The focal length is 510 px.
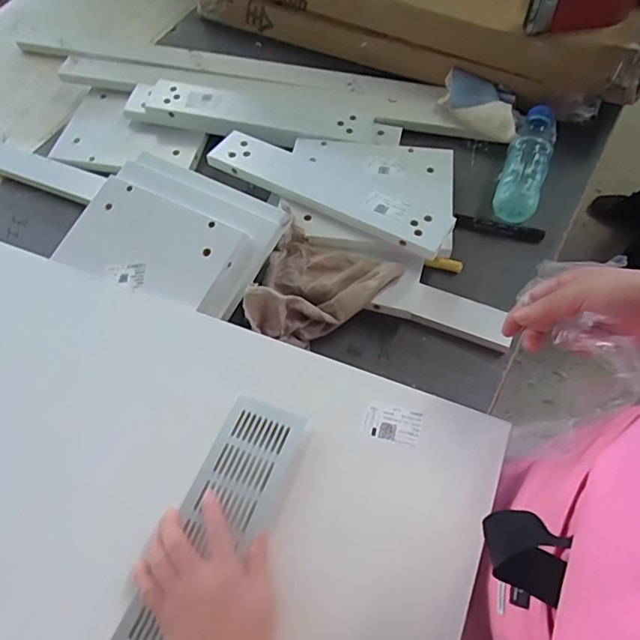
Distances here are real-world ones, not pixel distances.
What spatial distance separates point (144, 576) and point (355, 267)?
411mm

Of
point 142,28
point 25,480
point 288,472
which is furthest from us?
point 142,28

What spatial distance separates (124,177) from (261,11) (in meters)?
0.446

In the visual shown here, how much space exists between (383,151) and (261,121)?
0.641ft

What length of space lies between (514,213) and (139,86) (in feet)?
2.110

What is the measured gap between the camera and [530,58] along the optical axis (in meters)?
0.765

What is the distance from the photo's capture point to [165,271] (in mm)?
641

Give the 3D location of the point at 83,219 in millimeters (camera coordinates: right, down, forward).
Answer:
(-323, -138, 699)

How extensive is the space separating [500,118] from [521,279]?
263 mm

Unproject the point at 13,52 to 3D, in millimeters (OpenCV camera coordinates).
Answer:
(-572, -498, 955)

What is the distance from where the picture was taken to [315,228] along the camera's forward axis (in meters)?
0.692

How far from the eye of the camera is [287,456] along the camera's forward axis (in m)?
0.496

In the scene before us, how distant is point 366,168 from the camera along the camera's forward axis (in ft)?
2.478

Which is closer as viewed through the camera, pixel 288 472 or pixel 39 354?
pixel 288 472

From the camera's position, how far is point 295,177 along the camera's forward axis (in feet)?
2.359

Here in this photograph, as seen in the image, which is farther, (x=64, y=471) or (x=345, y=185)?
(x=345, y=185)

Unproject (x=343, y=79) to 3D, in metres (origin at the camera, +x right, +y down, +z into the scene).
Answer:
(0.040, -0.410, 0.873)

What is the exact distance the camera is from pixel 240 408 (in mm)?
528

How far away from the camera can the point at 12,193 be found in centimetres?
81.4

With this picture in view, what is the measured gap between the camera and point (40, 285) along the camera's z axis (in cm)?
62.2

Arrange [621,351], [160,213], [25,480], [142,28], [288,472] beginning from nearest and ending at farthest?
[621,351], [288,472], [25,480], [160,213], [142,28]

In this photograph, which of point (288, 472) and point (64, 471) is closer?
point (288, 472)

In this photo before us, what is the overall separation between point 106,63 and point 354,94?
1.420ft
